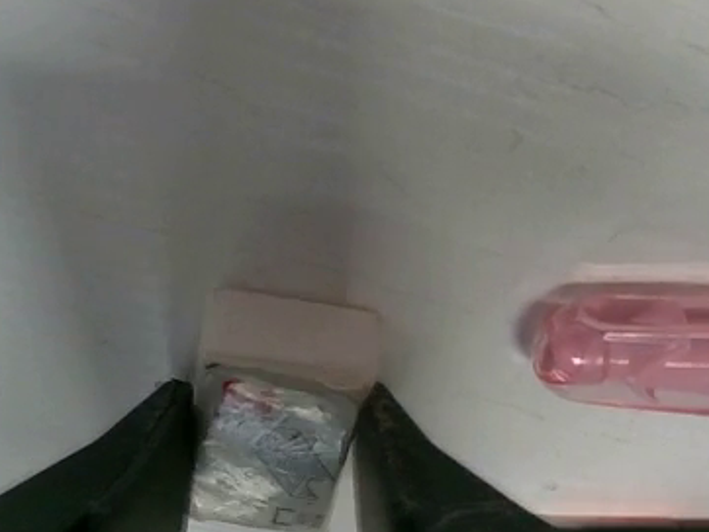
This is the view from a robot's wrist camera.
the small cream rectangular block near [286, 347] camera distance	12.7 cm
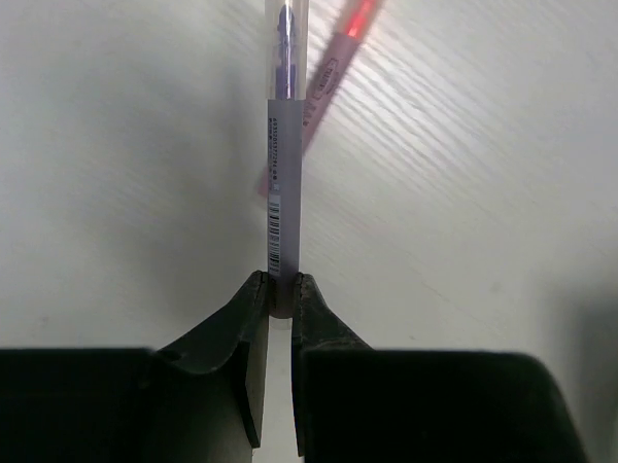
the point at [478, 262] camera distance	21.6 cm
